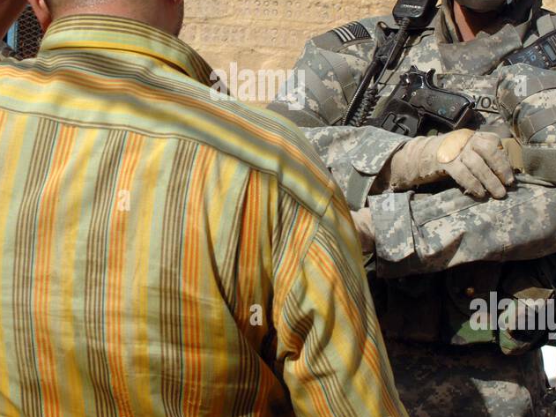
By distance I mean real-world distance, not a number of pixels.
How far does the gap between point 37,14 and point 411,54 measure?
1.55 metres

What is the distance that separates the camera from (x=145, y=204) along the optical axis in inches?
69.8

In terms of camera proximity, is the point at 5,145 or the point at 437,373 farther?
the point at 437,373

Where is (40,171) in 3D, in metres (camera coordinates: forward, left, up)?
(1.81, 0.39, 0.06)

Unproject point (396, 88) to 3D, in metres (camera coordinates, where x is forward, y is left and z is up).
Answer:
(3.26, -0.35, 0.35)

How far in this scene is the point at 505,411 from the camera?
122 inches

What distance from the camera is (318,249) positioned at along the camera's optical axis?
1.80 meters

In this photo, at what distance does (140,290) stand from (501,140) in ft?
4.67

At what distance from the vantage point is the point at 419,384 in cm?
315

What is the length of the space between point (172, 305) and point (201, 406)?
0.58ft

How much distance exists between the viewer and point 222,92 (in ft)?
6.90

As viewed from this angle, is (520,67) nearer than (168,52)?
No

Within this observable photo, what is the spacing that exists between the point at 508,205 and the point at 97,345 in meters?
1.38

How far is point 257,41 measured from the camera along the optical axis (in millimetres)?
8275

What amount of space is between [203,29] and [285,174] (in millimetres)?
6643

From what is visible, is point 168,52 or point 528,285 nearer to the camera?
point 168,52

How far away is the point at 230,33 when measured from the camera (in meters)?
8.27

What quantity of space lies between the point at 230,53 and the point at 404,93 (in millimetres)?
5164

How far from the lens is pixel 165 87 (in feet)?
6.13

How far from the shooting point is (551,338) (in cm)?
303

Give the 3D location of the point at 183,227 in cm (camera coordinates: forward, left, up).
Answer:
(177, 15, -3)
